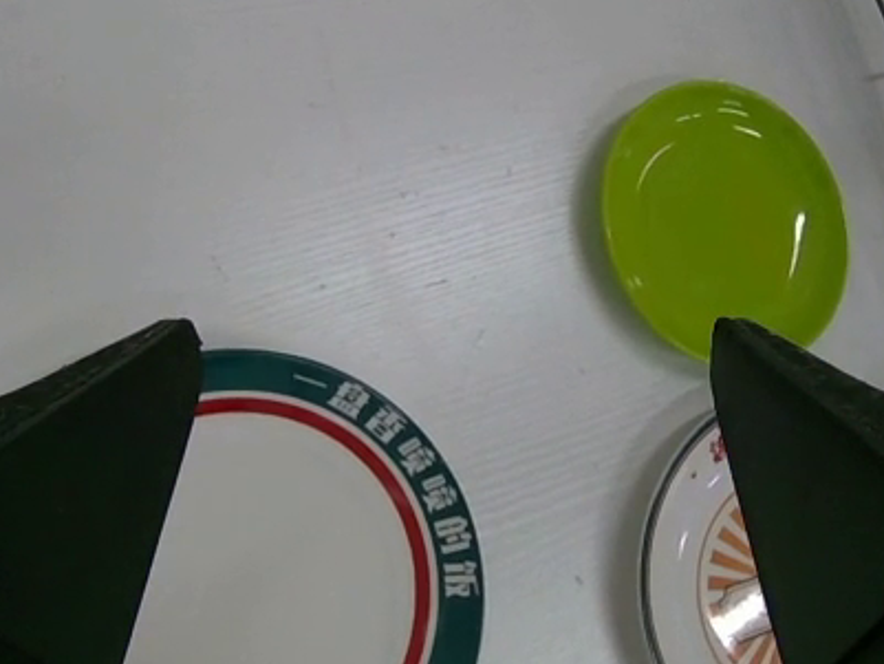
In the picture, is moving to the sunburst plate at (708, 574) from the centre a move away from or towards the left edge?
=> away from
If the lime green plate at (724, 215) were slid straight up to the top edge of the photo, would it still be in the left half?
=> no
